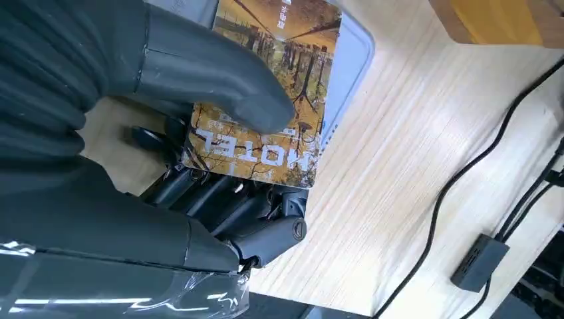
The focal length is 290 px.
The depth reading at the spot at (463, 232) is 0.336 meters.
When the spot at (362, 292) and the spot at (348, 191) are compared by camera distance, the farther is the spot at (362, 292).
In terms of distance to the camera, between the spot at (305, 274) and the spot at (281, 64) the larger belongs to the spot at (305, 274).
